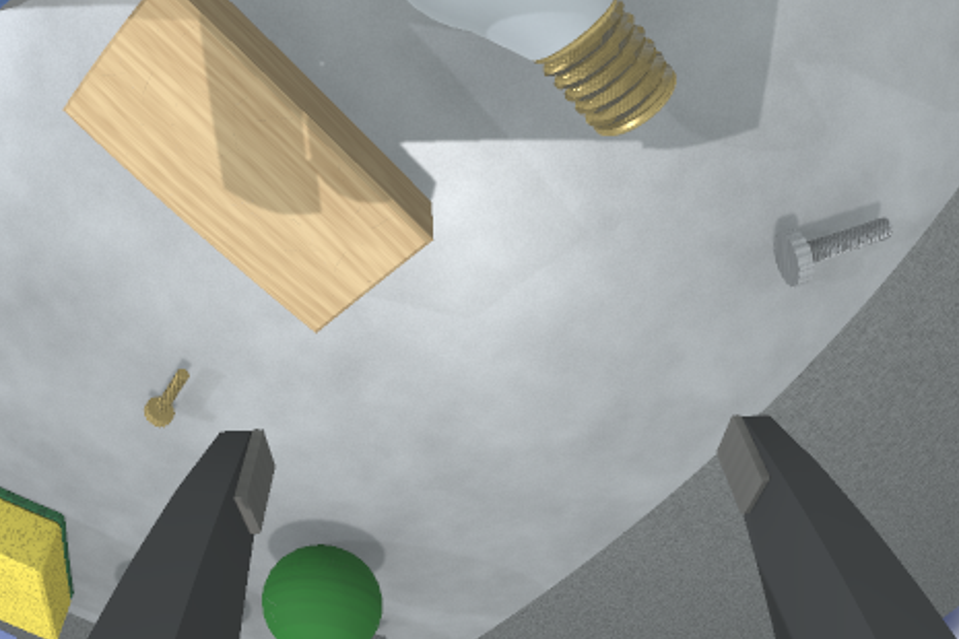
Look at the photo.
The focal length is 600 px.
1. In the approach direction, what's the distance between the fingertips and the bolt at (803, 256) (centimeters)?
Estimated 8.0 cm.
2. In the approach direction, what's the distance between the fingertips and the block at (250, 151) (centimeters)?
Estimated 6.8 cm.
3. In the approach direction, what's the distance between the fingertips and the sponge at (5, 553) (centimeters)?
Estimated 4.8 cm.
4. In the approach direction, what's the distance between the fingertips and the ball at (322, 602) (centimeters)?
Estimated 4.7 cm.
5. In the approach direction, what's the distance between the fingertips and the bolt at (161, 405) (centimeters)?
Estimated 8.1 cm.
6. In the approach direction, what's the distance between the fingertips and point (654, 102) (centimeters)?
Estimated 6.3 cm.
